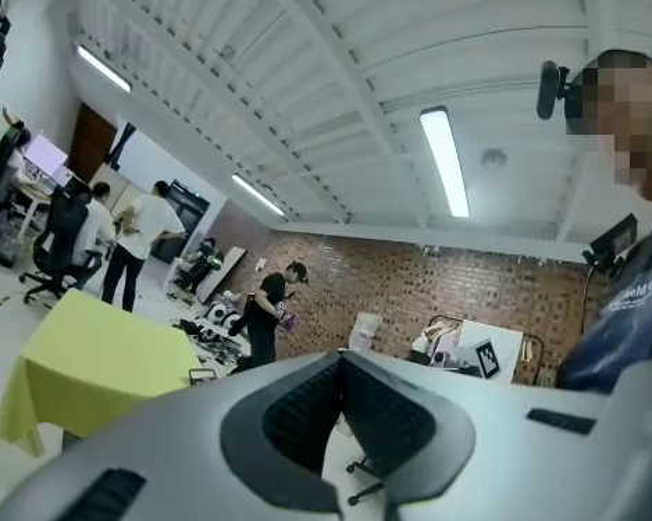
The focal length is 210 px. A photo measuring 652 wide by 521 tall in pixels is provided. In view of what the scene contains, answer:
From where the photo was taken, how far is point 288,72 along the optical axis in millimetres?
1578

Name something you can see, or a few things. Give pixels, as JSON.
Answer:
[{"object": "table", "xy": [96, 359]}]

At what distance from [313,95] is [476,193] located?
2.075 meters

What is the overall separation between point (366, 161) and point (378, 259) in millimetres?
1418

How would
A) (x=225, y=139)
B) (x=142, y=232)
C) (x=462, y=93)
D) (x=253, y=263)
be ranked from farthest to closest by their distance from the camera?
(x=253, y=263) > (x=225, y=139) > (x=142, y=232) > (x=462, y=93)

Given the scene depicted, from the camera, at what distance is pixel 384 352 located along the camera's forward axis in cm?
240.4

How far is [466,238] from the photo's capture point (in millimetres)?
2337

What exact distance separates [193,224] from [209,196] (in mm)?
1245

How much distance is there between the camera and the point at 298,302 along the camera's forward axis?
11.915 feet

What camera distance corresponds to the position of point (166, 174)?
5575 millimetres

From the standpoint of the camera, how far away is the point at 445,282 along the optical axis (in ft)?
7.571

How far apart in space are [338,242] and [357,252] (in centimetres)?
49.9

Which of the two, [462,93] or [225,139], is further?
[225,139]

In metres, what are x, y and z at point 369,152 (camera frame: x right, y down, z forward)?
(0.494, -1.255, 2.222)

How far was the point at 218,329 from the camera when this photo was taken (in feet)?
12.187

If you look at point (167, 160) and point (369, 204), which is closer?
point (369, 204)

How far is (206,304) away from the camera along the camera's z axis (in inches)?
190.24

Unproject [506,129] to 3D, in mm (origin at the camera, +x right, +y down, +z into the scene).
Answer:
(1493, -1066, 1211)
